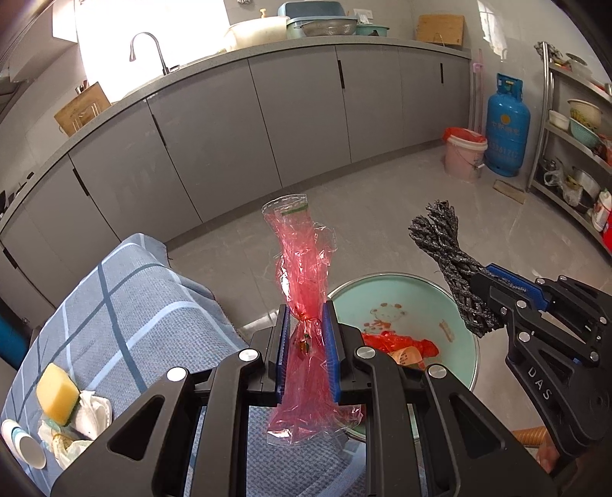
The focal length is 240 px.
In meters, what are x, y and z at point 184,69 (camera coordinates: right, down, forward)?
(-0.442, -0.676, 0.603)

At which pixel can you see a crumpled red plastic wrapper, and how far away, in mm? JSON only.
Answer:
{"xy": [302, 275], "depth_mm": 120}

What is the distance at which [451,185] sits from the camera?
107.3 cm

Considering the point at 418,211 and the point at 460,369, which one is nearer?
the point at 460,369

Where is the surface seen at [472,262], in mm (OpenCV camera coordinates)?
(123, 9, 140)

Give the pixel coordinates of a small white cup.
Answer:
(27, 449)

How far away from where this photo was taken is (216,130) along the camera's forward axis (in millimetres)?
827

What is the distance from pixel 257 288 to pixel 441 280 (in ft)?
2.157

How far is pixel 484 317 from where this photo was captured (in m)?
0.120

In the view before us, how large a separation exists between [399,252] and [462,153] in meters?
0.713

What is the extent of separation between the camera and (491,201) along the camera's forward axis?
0.935 meters

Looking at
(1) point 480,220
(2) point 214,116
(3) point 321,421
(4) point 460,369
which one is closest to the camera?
(3) point 321,421

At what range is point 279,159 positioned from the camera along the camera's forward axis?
103.4 cm

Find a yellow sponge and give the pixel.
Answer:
[57,394]

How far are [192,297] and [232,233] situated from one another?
2.902 ft

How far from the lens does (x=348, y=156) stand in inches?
46.17

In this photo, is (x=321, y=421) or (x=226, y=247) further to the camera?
(x=226, y=247)

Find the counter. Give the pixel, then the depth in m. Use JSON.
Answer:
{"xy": [126, 306], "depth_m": 0.212}

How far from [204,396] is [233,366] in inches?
0.59

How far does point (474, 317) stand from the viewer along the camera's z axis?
4.96 inches

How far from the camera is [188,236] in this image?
3.535 ft

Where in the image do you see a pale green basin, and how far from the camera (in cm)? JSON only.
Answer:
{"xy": [406, 302], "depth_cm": 32.8}
